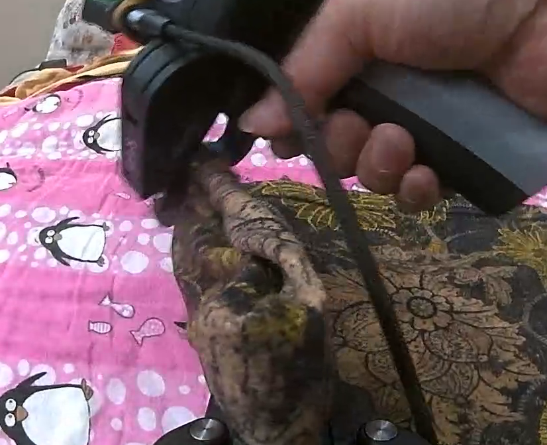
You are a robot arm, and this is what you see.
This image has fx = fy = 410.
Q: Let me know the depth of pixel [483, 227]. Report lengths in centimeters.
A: Approx. 29.6 centimetres.
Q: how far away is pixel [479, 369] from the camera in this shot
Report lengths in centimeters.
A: Approx. 17.7 centimetres.
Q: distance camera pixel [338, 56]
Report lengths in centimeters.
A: Approx. 11.6 centimetres.
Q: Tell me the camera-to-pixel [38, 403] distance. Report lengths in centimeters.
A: Approx. 15.4 centimetres.
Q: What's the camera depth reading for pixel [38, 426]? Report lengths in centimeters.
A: Approx. 14.4 centimetres.
